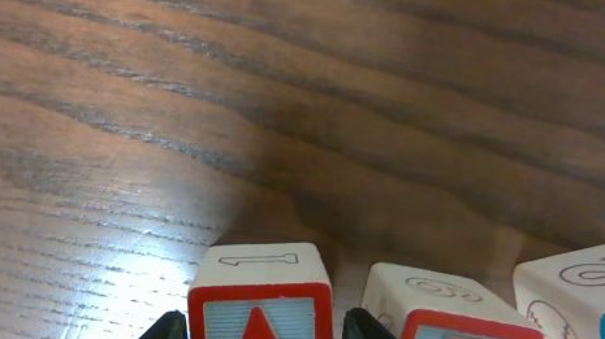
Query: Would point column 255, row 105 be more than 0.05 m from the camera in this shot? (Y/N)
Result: Y
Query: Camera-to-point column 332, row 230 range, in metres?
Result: 0.11
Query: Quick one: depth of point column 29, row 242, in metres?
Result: 0.11
